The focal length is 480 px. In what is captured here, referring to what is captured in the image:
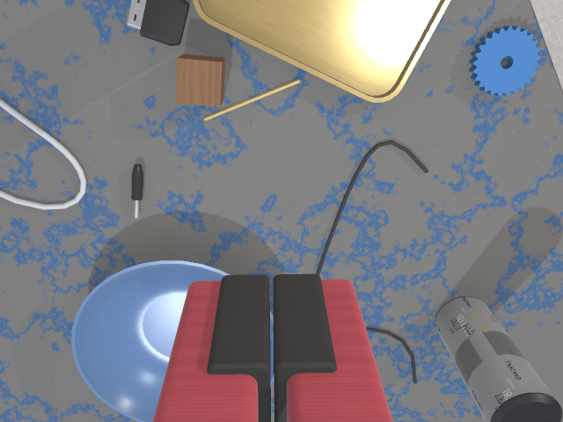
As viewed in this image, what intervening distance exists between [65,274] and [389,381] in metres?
0.340

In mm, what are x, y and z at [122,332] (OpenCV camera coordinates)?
(-152, 117, 461)

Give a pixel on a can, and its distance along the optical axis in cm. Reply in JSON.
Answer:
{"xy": [493, 365], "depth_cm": 37.8}

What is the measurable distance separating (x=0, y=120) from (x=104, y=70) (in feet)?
0.316

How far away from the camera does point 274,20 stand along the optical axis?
1.187 ft

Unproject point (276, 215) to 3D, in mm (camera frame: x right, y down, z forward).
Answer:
(-4, 4, 427)

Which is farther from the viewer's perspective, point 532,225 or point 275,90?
point 532,225

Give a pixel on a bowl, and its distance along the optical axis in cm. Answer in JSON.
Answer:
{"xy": [135, 332], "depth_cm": 46.6}

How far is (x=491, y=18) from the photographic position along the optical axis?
369 millimetres

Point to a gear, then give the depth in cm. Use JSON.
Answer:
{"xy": [515, 66], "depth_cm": 37.4}

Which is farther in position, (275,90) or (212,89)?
(275,90)

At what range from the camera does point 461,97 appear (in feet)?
1.284

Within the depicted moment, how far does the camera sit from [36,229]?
426 mm

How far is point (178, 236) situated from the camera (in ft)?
1.418

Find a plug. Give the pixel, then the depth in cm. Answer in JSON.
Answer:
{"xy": [159, 19], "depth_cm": 35.2}

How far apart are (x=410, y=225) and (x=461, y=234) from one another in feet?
0.160

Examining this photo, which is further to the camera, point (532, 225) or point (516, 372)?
point (532, 225)

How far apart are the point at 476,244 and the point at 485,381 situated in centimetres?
12.5

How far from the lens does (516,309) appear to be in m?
0.474

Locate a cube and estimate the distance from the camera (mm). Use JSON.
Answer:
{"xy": [201, 80], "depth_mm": 349}

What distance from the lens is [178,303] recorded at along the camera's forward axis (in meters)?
0.455

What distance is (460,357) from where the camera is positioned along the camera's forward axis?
16.23 inches
